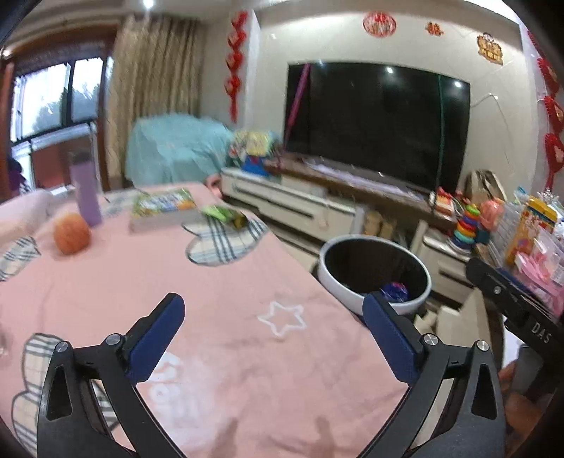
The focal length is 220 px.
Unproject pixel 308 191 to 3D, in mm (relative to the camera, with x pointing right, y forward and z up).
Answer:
(231, 1319, 247)

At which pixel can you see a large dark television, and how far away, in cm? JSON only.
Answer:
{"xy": [377, 123], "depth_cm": 102.6}

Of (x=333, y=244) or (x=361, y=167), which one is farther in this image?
(x=361, y=167)

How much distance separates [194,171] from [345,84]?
1.291m

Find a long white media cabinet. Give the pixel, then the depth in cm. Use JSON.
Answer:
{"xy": [282, 201], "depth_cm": 142.0}

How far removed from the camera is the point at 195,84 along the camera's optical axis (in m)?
2.140

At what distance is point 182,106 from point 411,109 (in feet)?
7.913

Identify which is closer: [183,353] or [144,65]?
[183,353]

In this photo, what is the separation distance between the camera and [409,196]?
3.314 ft

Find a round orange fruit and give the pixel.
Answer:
(71,238)

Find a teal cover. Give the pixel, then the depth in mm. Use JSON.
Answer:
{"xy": [173, 152], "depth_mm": 1557}

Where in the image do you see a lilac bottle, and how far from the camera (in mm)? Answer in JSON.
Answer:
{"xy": [85, 192], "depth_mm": 372}

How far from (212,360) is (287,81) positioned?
161.4cm

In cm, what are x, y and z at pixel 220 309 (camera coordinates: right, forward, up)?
(-6.6, 26.3, -10.1)

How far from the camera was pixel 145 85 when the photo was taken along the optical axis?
5.541ft

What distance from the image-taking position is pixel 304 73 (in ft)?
3.792

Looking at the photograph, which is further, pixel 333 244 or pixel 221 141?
pixel 221 141

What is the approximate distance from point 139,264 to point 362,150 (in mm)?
1251

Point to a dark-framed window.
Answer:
[53, 102]

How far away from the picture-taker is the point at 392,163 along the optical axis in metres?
1.061

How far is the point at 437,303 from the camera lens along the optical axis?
87.7cm

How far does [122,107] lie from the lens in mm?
1613

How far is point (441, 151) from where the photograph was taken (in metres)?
0.771
